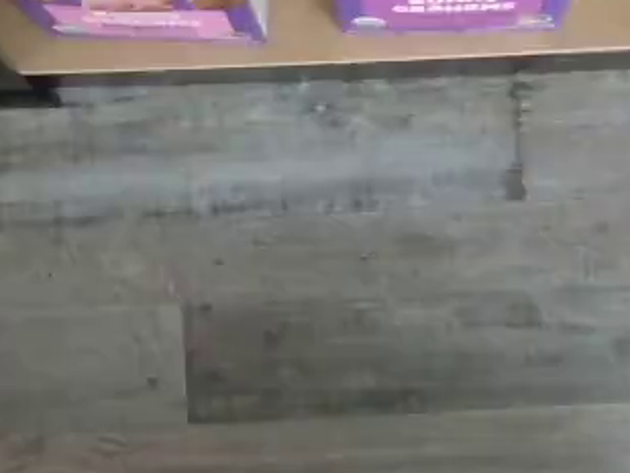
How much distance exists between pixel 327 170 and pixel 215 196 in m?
0.081

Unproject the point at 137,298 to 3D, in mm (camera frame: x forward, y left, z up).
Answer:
(863, 124, -44)

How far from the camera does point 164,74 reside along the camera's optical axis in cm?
88.2

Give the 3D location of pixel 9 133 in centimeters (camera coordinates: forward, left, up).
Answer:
(88.9, 21.5, 7.1)

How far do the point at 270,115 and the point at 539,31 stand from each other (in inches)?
7.76

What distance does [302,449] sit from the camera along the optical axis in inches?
32.92

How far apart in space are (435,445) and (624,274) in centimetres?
17.4

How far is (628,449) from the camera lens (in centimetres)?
81.4

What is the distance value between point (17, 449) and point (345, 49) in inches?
13.96

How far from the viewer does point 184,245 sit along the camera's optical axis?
34.06 inches

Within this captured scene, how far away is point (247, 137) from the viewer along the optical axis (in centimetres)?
87.3

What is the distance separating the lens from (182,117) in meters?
0.879

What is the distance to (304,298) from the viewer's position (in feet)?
2.792

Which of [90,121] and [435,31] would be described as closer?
[435,31]

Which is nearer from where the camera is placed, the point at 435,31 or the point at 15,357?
the point at 435,31

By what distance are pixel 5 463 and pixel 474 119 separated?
1.326 feet

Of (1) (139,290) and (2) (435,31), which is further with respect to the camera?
(1) (139,290)

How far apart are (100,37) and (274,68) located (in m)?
0.128

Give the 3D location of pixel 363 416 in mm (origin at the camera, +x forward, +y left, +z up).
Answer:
(835, -33, -124)

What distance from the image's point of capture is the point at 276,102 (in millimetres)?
875

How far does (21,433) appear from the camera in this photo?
85.7 cm
